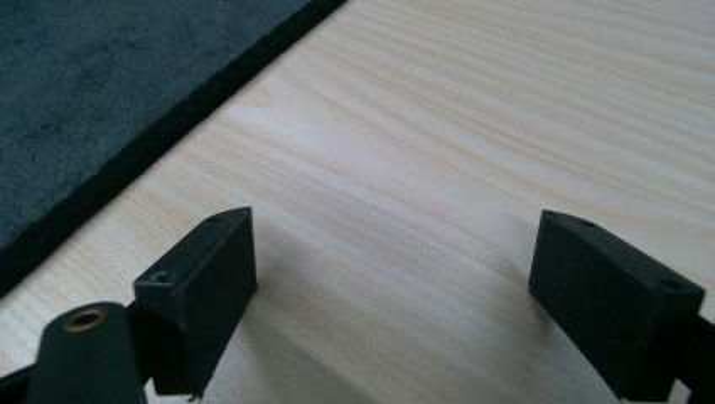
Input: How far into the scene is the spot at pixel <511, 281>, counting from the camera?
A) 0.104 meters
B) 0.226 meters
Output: A
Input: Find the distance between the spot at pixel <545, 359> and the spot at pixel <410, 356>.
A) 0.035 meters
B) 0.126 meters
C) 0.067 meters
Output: A
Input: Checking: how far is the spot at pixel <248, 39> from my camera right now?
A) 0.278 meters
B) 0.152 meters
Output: B
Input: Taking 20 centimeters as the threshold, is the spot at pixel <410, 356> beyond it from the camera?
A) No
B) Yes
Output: A
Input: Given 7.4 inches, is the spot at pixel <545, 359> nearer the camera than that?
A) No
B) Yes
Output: B
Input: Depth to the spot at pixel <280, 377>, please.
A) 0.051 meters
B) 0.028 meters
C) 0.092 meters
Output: C
